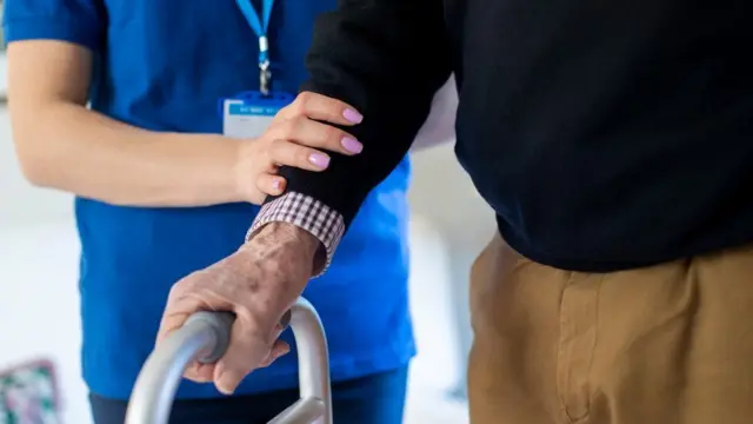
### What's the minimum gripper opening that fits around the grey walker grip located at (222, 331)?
0.1 feet

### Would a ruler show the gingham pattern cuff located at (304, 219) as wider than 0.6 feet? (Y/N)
N

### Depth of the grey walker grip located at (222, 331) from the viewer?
3.9 feet

